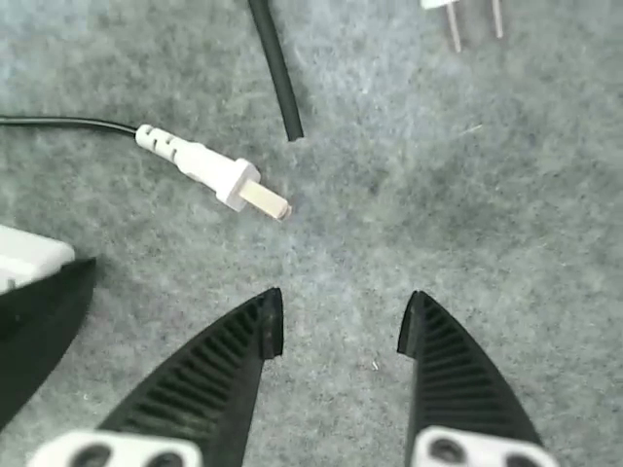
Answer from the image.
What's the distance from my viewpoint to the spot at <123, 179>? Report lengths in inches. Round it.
6 in

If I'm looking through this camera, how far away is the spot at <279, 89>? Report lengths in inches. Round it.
5 in

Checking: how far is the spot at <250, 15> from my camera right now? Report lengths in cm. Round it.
14 cm

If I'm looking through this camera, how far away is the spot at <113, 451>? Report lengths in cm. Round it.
7 cm

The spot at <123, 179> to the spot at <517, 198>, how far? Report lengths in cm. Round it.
13 cm

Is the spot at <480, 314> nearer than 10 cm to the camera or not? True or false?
false

